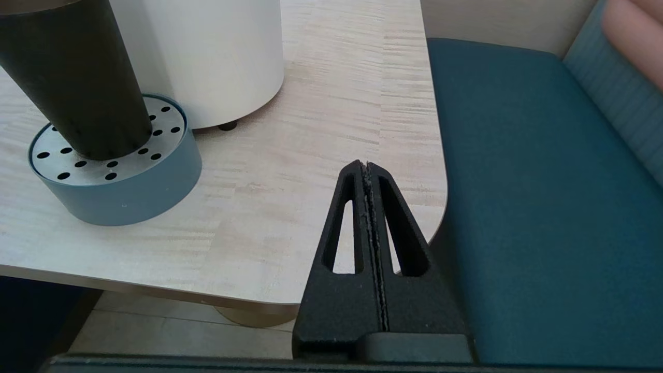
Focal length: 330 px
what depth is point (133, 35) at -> 10.6 inches
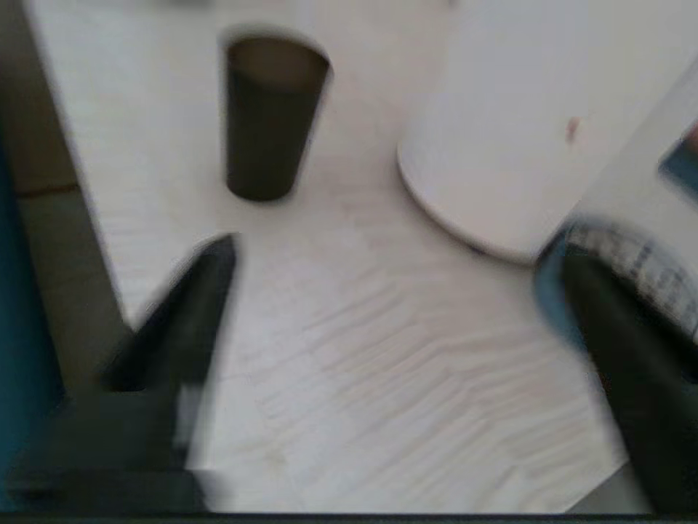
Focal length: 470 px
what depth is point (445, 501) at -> 10.8 inches
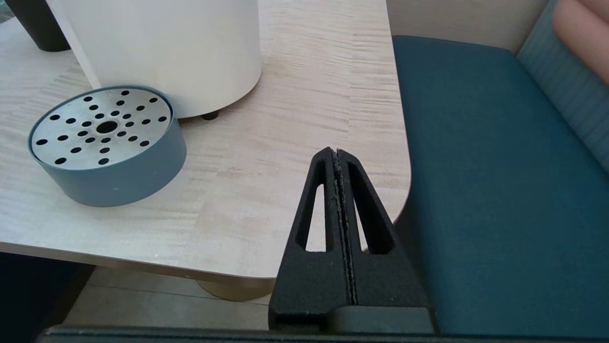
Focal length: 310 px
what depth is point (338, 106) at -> 15.3 inches
